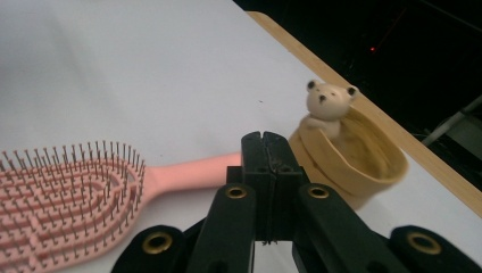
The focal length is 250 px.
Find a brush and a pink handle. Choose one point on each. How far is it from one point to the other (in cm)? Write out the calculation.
Brush: at (77, 189), depth ~ 16.0 cm
Pink handle: at (199, 173), depth ~ 18.1 cm
Difference across the image ~ 7.6 cm
Depth difference = 18.1 - 16.0 = 2.1 cm
Straight-line distance = sqrt(difference across the image**2 + depth difference**2) = sqrt(7.6**2 + 2.1**2) = 7.9 cm
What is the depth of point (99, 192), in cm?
15.9
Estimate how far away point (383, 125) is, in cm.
37.7
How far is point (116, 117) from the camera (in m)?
0.222
